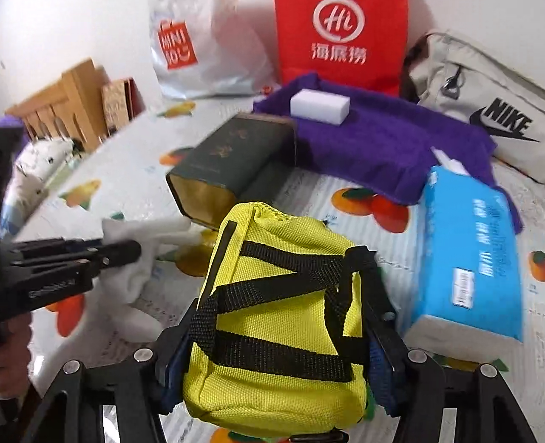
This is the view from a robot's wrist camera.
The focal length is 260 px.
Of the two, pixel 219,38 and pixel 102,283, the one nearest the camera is pixel 102,283.
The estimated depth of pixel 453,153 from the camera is 312 mm.
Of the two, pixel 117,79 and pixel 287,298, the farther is pixel 117,79.
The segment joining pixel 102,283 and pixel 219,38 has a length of 405 mm.
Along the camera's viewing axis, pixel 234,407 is 68 mm out.
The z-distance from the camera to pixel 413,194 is 244 mm.
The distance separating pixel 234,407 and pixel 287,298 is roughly 48 mm.
